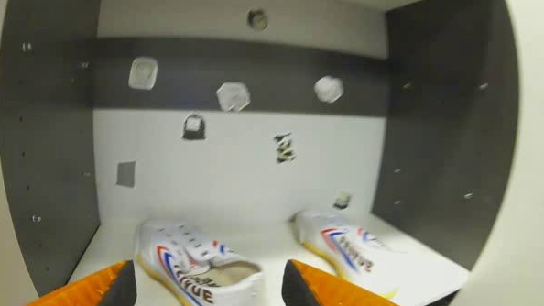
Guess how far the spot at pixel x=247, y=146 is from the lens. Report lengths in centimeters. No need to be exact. 42 centimeters from the camera.
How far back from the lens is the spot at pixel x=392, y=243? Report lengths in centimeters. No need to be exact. Roughly 41 centimeters from the viewpoint.
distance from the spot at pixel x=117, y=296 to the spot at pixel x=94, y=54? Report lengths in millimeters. Best guess: 349 millimeters.
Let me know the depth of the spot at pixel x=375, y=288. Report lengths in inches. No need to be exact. 10 inches from the camera.
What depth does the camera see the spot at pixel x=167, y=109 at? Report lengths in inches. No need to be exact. The camera is 15 inches from the spot at pixel x=167, y=109.
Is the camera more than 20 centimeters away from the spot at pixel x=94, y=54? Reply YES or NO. YES
